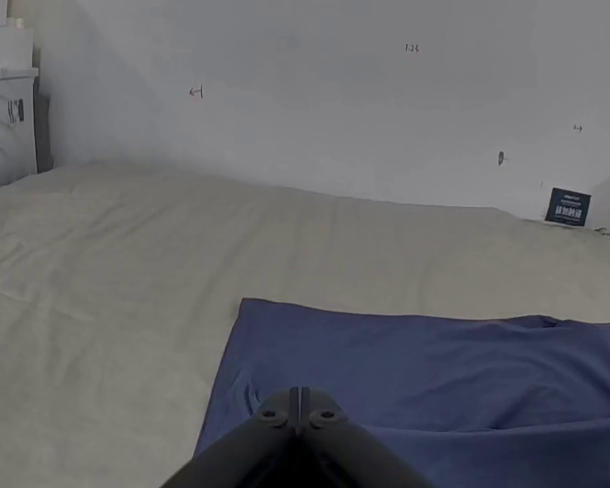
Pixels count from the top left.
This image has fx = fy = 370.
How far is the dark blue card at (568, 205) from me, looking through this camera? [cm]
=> Depth: 107.5cm.
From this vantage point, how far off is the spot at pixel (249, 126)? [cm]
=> Approximately 110.4cm.
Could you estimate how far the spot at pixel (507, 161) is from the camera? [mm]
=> About 1052mm from the camera.
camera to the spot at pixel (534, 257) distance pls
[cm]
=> 74.8cm, roughly.
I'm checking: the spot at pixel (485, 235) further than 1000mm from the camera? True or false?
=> False
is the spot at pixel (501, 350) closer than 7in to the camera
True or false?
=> False
